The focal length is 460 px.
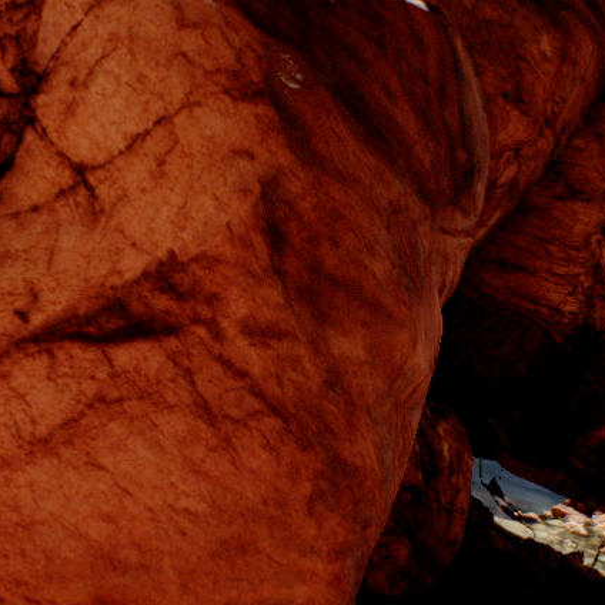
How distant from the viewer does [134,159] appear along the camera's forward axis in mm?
7099

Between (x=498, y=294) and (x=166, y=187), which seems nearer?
(x=166, y=187)

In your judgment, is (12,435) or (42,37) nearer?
(12,435)

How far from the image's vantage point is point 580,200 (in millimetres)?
18480

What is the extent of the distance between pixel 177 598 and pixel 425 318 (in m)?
6.91

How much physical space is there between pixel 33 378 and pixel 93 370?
0.76 m

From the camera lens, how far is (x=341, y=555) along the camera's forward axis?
735 cm

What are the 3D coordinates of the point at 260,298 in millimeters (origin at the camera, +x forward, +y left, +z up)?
(7103, 677, 26)

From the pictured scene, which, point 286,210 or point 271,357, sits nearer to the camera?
point 271,357

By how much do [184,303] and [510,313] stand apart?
1574 centimetres

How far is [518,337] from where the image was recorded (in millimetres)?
18817

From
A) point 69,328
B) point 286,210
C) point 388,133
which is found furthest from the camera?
point 388,133

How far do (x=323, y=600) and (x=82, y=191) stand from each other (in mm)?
7603

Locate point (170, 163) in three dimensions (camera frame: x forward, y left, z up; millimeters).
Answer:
(7163, 2052, 2096)

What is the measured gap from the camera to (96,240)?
269 inches

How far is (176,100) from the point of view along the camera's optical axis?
7406 mm

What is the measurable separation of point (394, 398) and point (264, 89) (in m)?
6.01

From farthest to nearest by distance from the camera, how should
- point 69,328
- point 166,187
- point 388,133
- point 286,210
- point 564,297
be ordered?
point 564,297 → point 388,133 → point 286,210 → point 166,187 → point 69,328

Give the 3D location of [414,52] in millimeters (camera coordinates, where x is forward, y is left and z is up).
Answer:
(10651, -2334, 5271)

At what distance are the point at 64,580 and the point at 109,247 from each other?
4.71 metres

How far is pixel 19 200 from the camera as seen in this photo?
694cm

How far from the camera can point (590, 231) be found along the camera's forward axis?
18.4 metres

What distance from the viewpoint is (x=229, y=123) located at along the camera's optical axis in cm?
755
